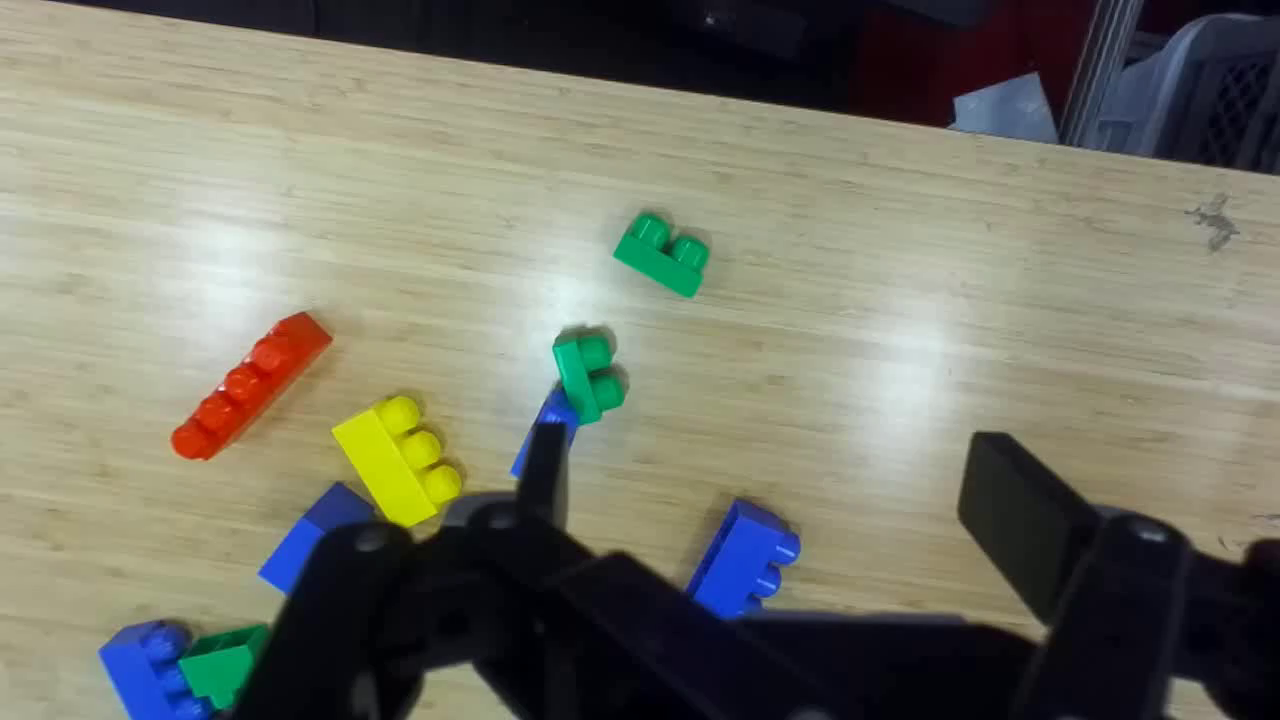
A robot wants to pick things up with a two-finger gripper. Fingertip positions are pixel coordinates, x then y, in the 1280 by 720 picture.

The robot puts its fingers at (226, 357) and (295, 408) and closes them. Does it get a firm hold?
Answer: Yes

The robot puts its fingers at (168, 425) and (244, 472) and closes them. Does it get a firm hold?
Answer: No

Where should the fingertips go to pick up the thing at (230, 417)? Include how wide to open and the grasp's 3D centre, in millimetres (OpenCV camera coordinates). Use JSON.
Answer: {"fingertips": [[230, 364], [282, 410]], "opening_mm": 49, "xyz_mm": [-286, 18, 546]}

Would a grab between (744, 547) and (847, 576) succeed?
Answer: No

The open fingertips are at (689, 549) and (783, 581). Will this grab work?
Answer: Yes

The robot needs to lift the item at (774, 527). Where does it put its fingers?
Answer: [[701, 530], [789, 569]]

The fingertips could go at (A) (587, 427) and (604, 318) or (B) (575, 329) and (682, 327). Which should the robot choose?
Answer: A

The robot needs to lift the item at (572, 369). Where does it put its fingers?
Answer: [[539, 356], [640, 392]]

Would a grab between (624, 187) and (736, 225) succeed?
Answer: No

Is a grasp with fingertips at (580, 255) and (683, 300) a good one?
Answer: No

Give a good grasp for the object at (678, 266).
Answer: [[645, 285], [685, 214]]

